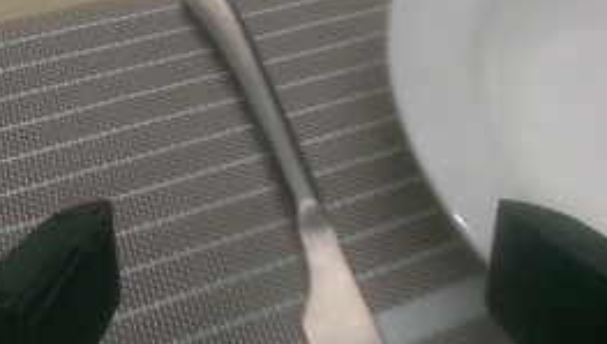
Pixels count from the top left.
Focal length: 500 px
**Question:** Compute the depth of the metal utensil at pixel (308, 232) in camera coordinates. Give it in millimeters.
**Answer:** Around 160 millimeters.

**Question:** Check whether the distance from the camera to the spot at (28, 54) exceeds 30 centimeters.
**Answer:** no

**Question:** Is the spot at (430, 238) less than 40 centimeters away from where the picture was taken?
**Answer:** yes

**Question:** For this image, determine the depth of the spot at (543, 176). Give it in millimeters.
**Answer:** Depth: 175 millimeters.

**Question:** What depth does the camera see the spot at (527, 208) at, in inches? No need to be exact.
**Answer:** Roughly 4 inches from the viewpoint.

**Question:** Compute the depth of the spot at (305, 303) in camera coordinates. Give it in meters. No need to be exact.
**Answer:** It's roughly 0.15 meters from the lens.

